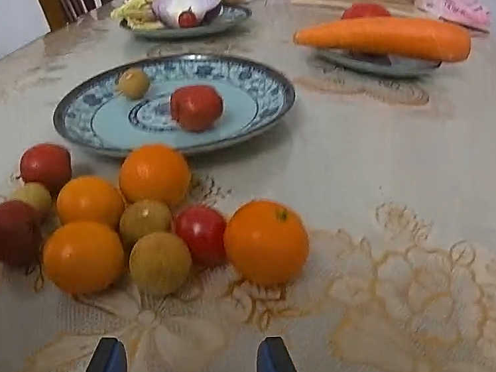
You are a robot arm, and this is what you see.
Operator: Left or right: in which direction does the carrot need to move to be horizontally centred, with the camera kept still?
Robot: left
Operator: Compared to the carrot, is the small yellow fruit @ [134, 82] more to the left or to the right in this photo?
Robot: left
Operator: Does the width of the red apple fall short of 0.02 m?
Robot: No
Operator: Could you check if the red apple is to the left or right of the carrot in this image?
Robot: left
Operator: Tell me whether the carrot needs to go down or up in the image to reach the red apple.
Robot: down
